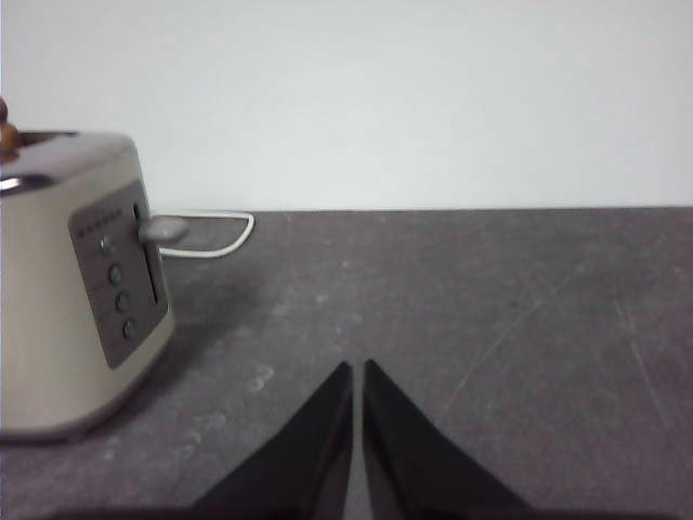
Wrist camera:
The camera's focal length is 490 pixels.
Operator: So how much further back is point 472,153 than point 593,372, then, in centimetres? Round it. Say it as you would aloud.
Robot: thirty-three centimetres
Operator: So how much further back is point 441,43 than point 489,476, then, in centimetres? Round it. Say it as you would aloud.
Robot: fifty-seven centimetres
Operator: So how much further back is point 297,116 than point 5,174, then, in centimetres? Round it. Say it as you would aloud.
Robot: forty-four centimetres
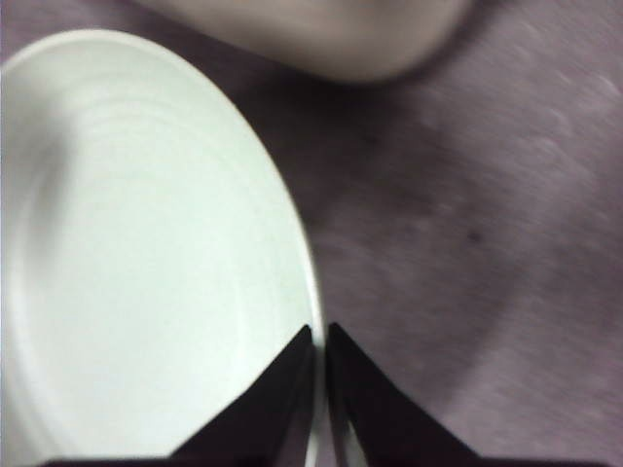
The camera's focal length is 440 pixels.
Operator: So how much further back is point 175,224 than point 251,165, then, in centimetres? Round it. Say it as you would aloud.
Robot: two centimetres
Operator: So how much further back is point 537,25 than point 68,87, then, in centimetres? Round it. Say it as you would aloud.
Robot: three centimetres
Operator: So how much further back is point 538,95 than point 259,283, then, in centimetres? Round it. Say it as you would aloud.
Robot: five centimetres
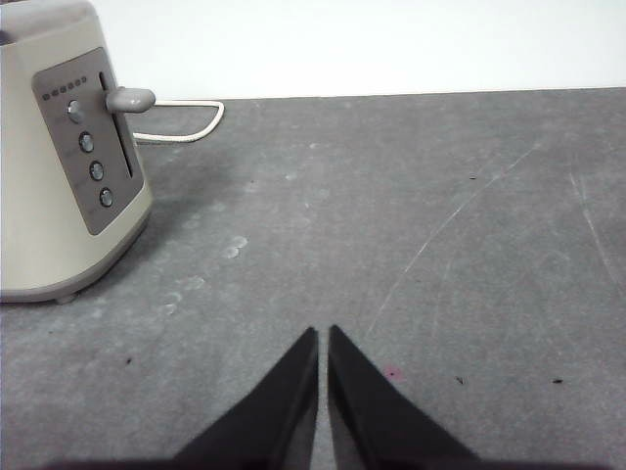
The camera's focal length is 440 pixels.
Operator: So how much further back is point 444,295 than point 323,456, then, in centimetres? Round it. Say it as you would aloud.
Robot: nine centimetres
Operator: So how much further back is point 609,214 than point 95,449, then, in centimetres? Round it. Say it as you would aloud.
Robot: sixteen centimetres
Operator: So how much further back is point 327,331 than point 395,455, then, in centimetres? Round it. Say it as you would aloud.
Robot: twenty-two centimetres
